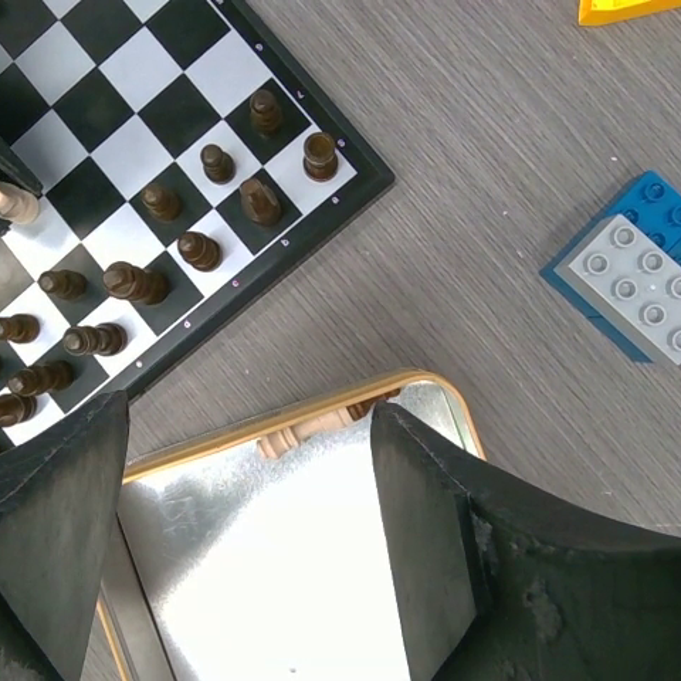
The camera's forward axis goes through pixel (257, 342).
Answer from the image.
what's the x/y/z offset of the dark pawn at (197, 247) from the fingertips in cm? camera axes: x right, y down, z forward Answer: -2.3, -5.8, 11.8
